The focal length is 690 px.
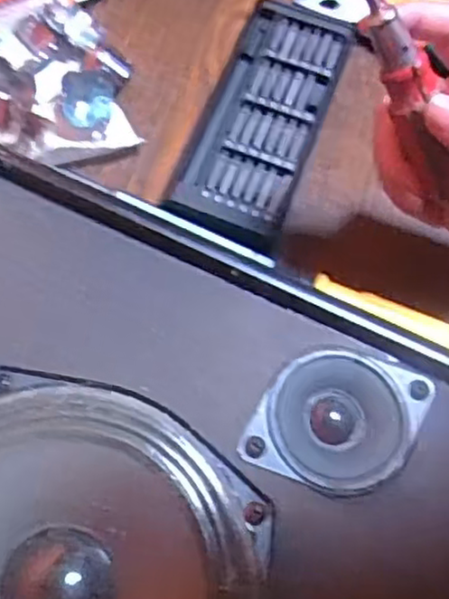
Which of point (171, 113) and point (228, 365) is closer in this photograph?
point (228, 365)

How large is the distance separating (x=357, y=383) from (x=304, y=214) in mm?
137

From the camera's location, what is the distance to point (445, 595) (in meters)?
0.23

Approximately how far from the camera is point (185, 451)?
238 mm

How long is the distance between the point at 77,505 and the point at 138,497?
21 mm

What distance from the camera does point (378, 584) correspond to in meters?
0.23

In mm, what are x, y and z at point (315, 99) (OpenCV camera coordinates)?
(52, -115, 397)

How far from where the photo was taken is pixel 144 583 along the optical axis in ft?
0.76

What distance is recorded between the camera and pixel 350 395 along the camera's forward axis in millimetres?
256

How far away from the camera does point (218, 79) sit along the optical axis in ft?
1.33

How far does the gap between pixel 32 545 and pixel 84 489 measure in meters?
0.03

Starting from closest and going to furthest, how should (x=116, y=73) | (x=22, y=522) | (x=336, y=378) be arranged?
(x=22, y=522)
(x=336, y=378)
(x=116, y=73)

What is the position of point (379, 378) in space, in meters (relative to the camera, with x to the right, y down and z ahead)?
(0.056, 0.028, 0.257)

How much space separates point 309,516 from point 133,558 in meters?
0.06

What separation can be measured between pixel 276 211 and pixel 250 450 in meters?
0.16

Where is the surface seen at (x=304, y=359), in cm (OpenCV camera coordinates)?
(2.9, 2.2, 25.6)

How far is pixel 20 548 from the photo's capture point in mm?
230

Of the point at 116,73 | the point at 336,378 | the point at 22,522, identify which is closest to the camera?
the point at 22,522

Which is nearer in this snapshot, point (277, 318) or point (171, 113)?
point (277, 318)

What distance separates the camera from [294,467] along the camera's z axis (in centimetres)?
24.2

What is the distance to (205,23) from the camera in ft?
1.40

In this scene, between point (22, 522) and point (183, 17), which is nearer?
point (22, 522)
